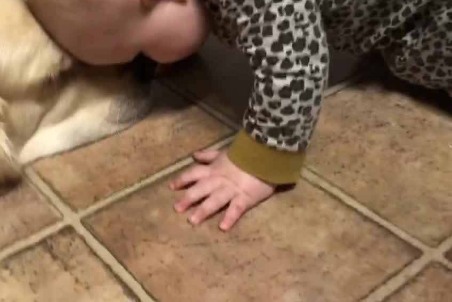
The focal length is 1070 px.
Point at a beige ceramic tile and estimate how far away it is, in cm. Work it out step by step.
Position in the image: (252, 250)
Edges: (85, 223), (415, 255)
Span in pixels = √((415 - 85)² + (255 - 223)²) = 332 px
Actual span ≈ 28.4 cm
Depth = focal length · actual span / span in pixels = 1070 · 28.4 / 332 = 91.5 cm
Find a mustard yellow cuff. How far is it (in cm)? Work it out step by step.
Position in the image: (265, 160)
Edges: (230, 146), (300, 173)
Span in pixels = √((300 - 230)² + (173 - 146)²) = 75 px
Actual span ≈ 6.8 cm
Depth = focal length · actual span / span in pixels = 1070 · 6.8 / 75 = 97.0 cm
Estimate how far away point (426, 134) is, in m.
1.035
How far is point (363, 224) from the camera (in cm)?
93.5
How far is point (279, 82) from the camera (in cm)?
93.0
